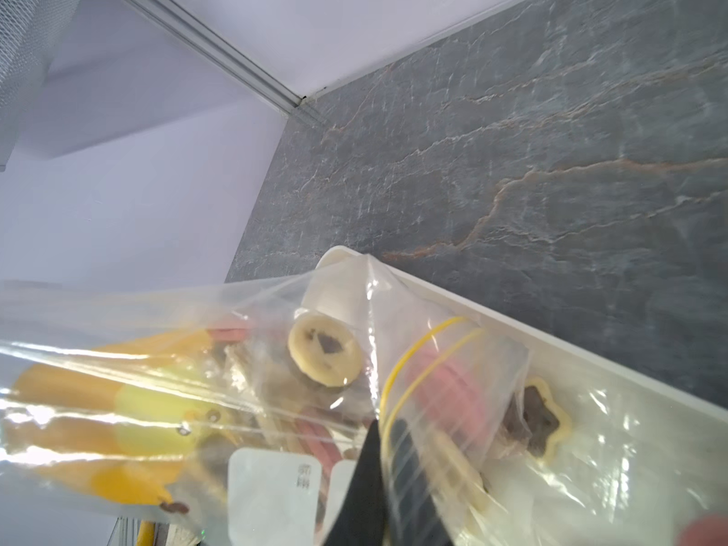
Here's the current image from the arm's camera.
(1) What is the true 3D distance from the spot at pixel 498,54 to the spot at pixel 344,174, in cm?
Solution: Between the spot at pixel 498,54 and the spot at pixel 344,174, the distance is 17.9 cm.
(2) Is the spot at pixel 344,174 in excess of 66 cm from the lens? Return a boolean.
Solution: false
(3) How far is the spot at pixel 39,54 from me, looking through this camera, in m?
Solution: The range from the camera to the spot at pixel 39,54 is 0.371 m.
